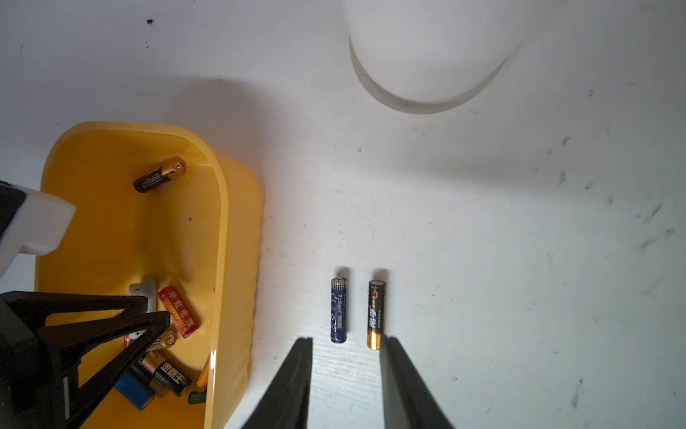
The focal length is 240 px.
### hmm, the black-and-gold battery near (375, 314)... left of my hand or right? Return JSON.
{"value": "right"}

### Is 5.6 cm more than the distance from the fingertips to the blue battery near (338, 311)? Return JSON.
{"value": false}

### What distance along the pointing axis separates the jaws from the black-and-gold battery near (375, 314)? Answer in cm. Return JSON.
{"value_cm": 7.4}

